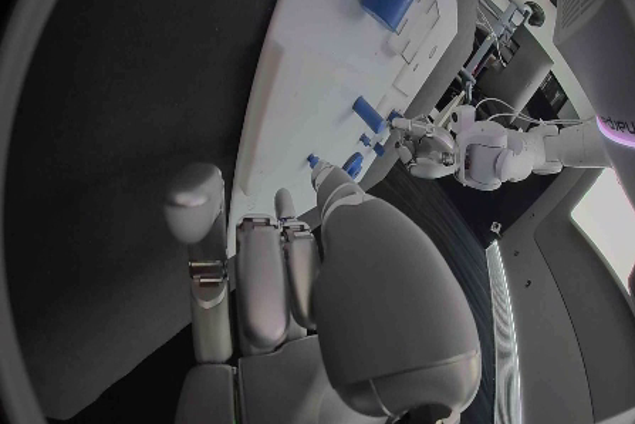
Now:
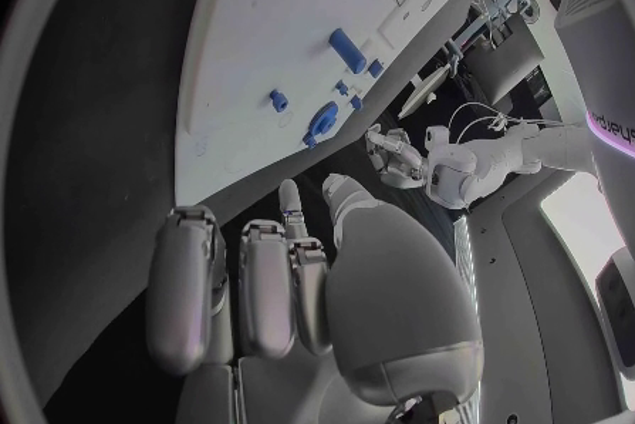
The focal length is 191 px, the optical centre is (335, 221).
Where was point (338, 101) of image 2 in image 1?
[363, 151]
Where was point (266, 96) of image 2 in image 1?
[304, 160]
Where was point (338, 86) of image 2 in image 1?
[362, 138]
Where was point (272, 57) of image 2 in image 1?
[309, 130]
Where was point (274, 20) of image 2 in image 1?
[310, 103]
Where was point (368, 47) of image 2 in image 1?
[385, 102]
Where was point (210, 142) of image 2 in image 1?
[259, 199]
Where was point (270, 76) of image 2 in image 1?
[307, 144]
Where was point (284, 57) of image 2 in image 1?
[318, 128]
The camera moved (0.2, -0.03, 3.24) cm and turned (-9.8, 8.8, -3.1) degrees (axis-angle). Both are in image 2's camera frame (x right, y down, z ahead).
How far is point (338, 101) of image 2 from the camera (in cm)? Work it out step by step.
In image 1: (363, 151)
Lens distortion: too large to triangulate
Depth by eye ~ 32.0 cm
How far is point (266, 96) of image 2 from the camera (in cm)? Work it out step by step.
In image 1: (304, 160)
Lens distortion: too large to triangulate
Depth by eye ~ 14.5 cm
